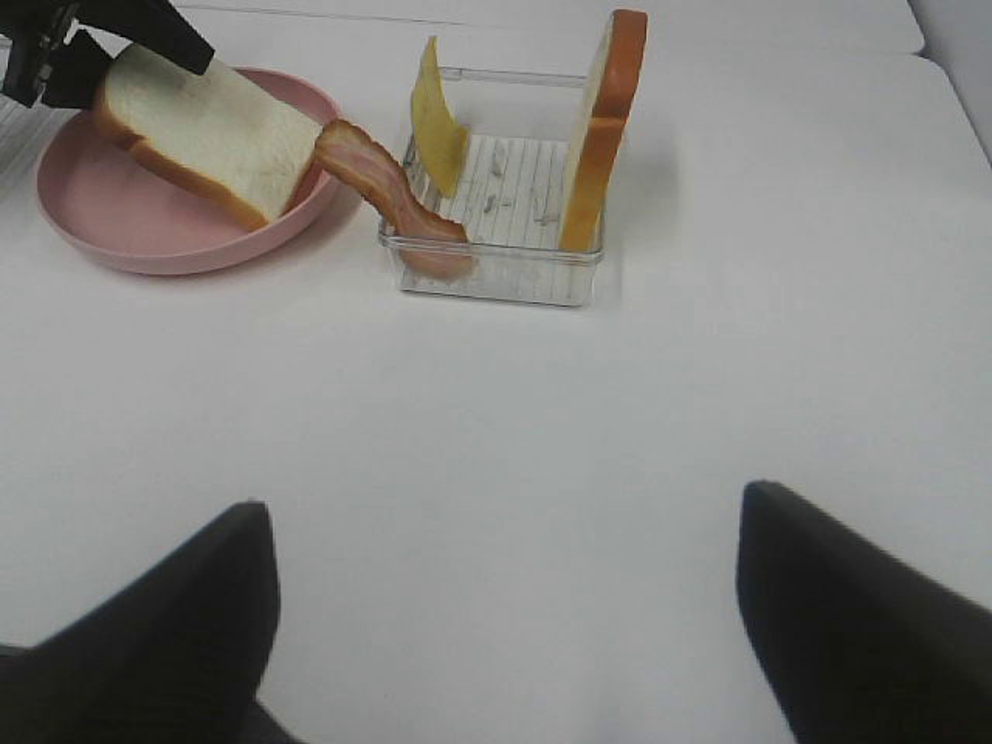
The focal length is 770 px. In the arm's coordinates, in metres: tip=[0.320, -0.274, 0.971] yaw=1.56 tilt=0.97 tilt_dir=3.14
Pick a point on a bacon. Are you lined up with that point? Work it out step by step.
Bacon: at (349, 154)
Spot straight below the gripper: below the image
Error right in the image ~ -0.078 m
Error up in the image ~ 0.301 m
Image right, in the arm's axes = (cos(yaw), sin(yaw)) = (cos(1.56), sin(1.56)) = (0.011, 1.000)
Image up, in the arm's axes = (-sin(yaw), cos(yaw)) = (-1.000, 0.011)
Move = error right * image right + error up * image up = -0.078 * (0.011, 1.000) + 0.301 * (-1.000, 0.011) = (-0.302, -0.075) m
Goal = tip + move = (0.320, -0.274) + (-0.302, -0.075) = (0.018, -0.349) m
Length of the move = sqrt((-0.302)**2 + (-0.075)**2) = 0.311 m
Lined up (within 0.02 m)? 0.311 >= 0.02, so no
